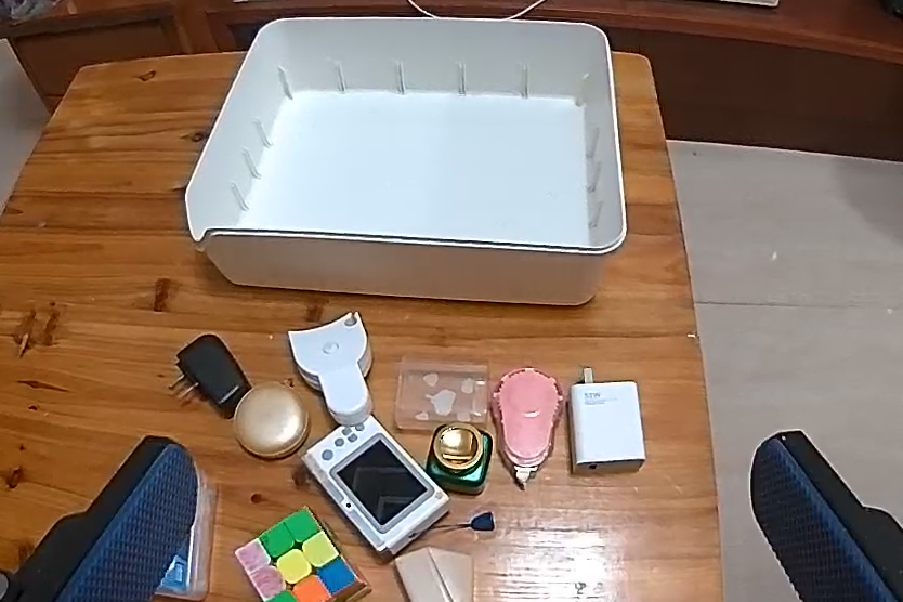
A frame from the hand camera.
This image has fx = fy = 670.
Prompt: Determine whether the white charger near (606,432) is wider than 27 millimetres.
Response: yes

Prompt: What's the straight distance from the white charger near (606,432) over to the white bin near (414,159)? Reply in plain English.
Response: Roughly 284 millimetres in a straight line.

